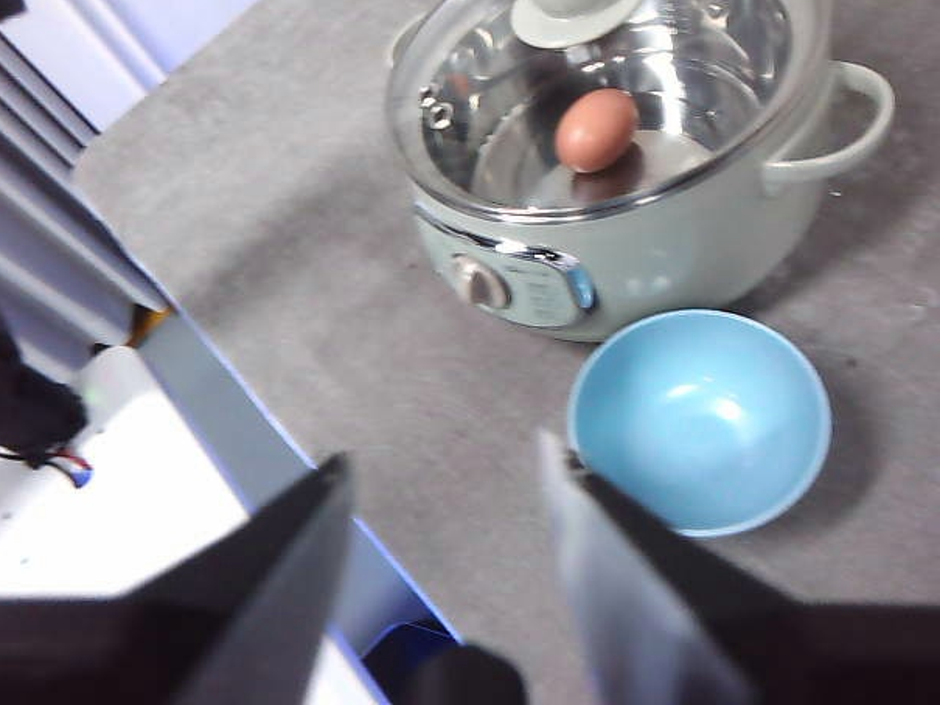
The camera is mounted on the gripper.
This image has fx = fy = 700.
[request] Is the gripper to the left of the blue bowl at (699, 413) in the image?
1: Yes
2: No
[reply] 1
[request] Along the viewing direction, how far away is the blue bowl at (699, 413)?
1: 1764 mm
2: 393 mm
3: 832 mm
[reply] 2
[request] How far should the fingers shift up or down, in the wrist frame, to be in line with the egg at (595, 129)?
1: up: 33 mm
2: down: 33 mm
[reply] 1
[request] In which direction and by how much should the end effector translate sideways to align with the egg at (595, 129)?
1: right: 85 mm
2: left: 85 mm
[reply] 1
[request] Tell me how much farther the gripper must advance to line up with the lid at (713, 52).
1: 349 mm
2: 163 mm
[reply] 1
